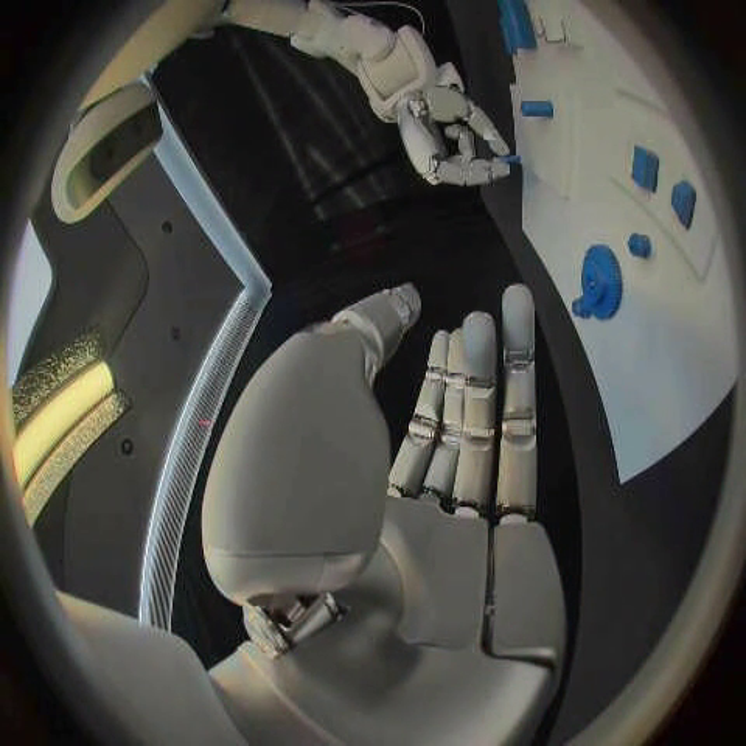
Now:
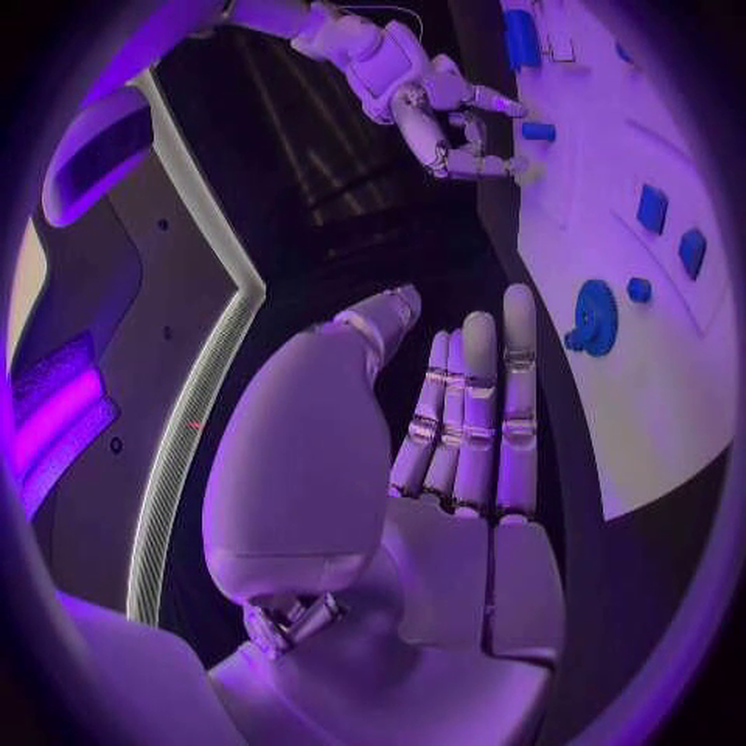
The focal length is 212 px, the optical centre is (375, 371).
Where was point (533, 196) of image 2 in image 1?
[536, 171]
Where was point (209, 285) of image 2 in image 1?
[214, 284]
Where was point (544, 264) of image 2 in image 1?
[548, 238]
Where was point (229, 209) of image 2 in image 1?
[231, 209]
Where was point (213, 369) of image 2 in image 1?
[220, 367]
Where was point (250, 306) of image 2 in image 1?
[256, 304]
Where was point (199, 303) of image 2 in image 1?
[204, 303]
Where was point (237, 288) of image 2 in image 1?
[242, 286]
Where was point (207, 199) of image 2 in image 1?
[209, 201]
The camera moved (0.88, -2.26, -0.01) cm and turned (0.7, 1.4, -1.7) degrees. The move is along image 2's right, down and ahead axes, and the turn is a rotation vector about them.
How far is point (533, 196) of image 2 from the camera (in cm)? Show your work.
Same point in image 1: (536, 171)
Lens distortion: too large to triangulate
Depth ~ 21.1 cm
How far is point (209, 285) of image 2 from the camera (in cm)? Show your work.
Same point in image 1: (214, 284)
Lens distortion: too large to triangulate
Depth ~ 111.8 cm
